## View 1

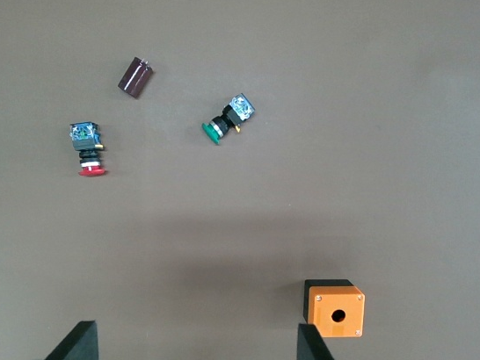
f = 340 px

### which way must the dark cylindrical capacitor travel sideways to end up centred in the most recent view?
right

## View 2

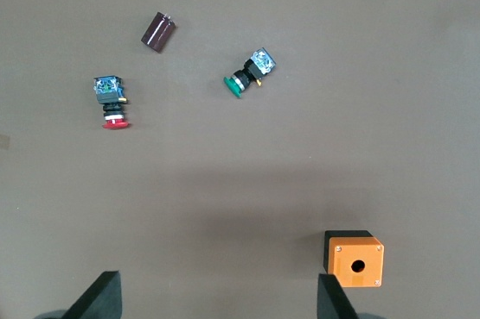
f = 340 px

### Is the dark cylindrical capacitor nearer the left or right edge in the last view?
left

